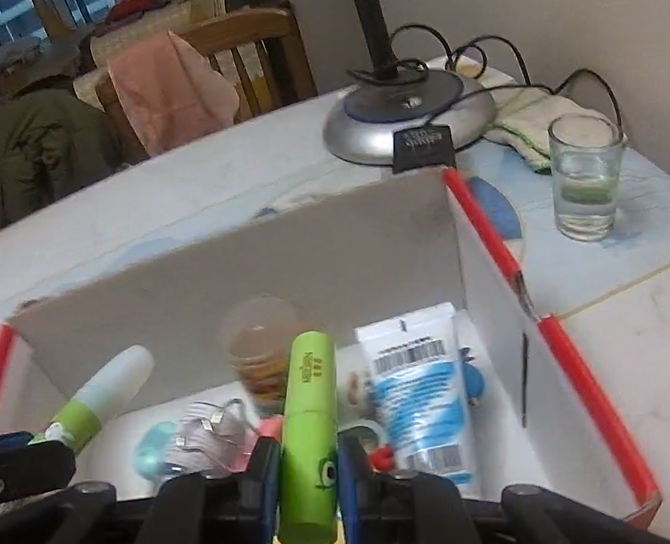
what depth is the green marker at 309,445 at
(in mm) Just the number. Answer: 141
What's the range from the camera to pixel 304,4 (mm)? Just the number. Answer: 2004
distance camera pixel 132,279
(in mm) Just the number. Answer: 308
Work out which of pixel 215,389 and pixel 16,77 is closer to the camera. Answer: pixel 215,389
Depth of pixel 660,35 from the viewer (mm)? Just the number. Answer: 430
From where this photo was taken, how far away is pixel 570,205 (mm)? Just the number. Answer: 377
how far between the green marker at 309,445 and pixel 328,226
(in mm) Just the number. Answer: 186
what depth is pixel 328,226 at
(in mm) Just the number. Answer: 313
